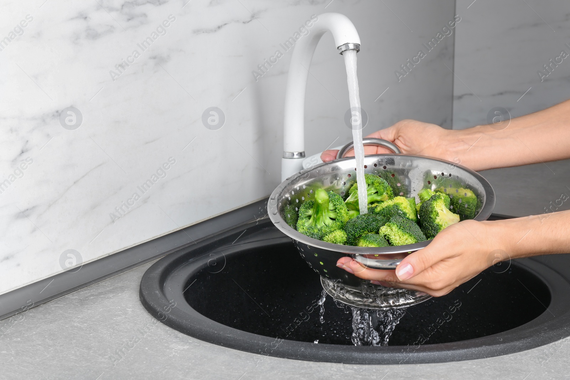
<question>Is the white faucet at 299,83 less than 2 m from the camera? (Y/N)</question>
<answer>Y.</answer>
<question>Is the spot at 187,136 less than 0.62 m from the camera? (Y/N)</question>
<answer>N.</answer>
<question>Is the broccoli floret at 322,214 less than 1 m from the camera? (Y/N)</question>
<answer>Y.</answer>
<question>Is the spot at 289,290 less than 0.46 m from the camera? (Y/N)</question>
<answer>N.</answer>
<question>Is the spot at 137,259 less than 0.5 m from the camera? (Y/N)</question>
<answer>N.</answer>
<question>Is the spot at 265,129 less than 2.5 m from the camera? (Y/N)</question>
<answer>Y.</answer>
